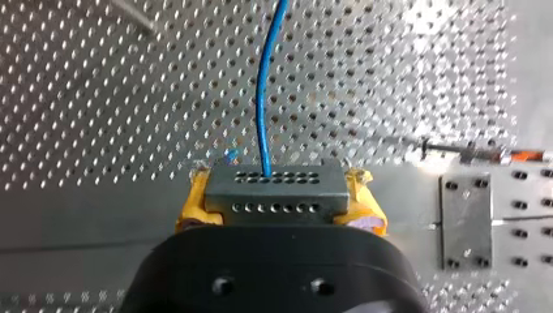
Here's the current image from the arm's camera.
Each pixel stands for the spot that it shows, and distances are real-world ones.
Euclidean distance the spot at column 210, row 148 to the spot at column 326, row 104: 13.2 cm
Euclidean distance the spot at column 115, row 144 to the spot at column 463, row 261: 39.7 cm
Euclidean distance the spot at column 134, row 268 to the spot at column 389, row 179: 29.3 cm
